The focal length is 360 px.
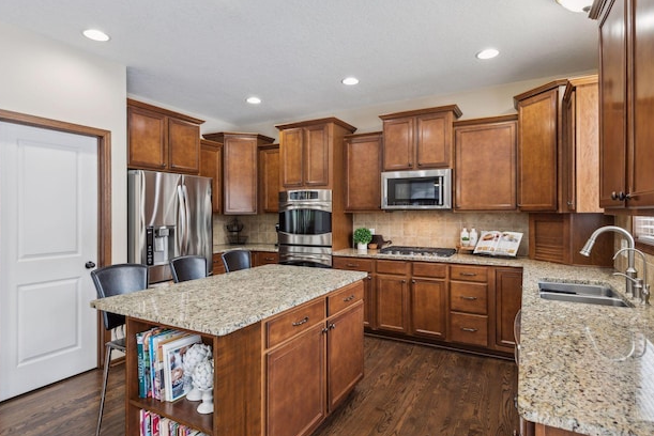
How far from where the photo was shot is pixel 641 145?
43.0 inches

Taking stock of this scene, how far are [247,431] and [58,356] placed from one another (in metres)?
2.22

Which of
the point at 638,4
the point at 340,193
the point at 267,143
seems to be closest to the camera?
the point at 638,4

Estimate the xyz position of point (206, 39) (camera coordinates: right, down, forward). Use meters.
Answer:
(-0.93, -1.38, 2.76)

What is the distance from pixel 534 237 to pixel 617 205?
7.63 feet

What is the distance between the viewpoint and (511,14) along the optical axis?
2.45m

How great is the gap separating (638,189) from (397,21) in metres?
1.98

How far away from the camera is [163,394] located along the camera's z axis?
5.50 feet

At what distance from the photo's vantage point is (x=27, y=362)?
2671mm

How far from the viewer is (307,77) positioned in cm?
358

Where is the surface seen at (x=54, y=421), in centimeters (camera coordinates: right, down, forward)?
(-176, 131, 231)

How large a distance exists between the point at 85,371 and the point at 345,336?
231 cm

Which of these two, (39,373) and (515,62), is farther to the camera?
(515,62)

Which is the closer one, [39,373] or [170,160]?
[39,373]

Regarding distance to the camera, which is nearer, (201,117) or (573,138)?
(573,138)

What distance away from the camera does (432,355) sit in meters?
3.43

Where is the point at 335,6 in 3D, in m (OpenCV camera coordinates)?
(0.06, -1.39, 2.35)

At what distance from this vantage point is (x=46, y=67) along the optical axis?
2.73 metres

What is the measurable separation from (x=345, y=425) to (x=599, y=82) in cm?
230

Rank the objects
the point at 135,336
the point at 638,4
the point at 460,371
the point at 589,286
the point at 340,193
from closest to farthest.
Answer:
the point at 638,4 < the point at 135,336 < the point at 589,286 < the point at 460,371 < the point at 340,193

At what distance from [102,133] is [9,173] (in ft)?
2.42

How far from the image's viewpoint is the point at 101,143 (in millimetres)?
3109

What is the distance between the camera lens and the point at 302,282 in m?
2.25
